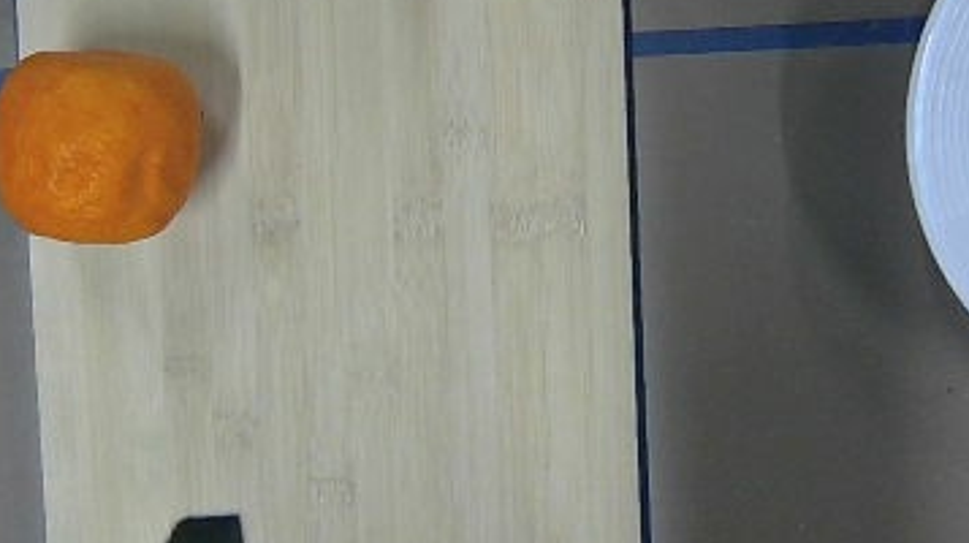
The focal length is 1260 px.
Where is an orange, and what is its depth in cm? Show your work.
Location: (93, 128)
Endpoints: (96, 52), (96, 242)
Apparent size = 242 - 52 = 190 px
Real size ≈ 6.8 cm
Distance from the camera = focal length × real size / apparent size = 1260 × 6.8 / 190 = 45.1 cm
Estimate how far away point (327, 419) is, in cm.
50.9
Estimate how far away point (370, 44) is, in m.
0.502
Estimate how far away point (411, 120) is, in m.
0.503
